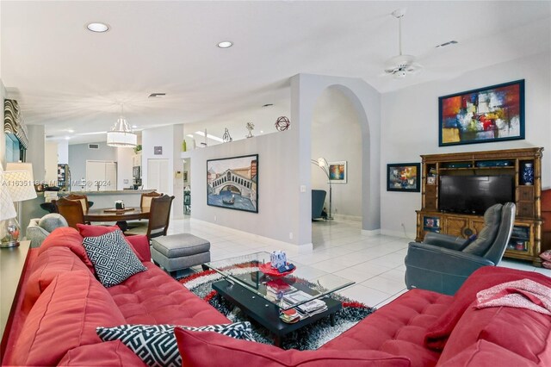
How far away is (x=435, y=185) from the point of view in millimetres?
5219

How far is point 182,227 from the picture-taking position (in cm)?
768

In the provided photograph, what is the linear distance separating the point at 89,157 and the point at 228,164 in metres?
9.15

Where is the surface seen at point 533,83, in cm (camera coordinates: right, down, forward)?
(396, -153, 439)

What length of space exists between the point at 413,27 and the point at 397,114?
2.67m

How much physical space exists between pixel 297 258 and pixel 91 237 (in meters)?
2.91

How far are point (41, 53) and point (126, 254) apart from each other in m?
2.90

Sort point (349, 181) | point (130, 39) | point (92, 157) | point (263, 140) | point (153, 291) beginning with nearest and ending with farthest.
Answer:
point (153, 291)
point (130, 39)
point (263, 140)
point (349, 181)
point (92, 157)

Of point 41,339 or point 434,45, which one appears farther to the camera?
point 434,45

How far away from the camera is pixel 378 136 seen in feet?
20.7

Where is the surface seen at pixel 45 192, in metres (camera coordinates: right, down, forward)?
(-4.82, 0.19, 5.98)

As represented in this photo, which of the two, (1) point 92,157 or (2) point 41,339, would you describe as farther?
(1) point 92,157

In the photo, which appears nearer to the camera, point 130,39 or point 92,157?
point 130,39

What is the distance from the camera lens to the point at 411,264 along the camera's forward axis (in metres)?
2.93

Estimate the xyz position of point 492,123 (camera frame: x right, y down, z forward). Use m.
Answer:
(3.63, -1.00, 4.80)

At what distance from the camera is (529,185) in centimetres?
419

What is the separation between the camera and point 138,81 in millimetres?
4684

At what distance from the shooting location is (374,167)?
6.29 meters

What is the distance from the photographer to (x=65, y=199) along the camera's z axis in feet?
13.8

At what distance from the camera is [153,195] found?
601 cm

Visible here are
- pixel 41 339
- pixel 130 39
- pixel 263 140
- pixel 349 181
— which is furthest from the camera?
pixel 349 181

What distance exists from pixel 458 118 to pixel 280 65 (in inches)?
133

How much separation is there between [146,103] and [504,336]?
6.69m
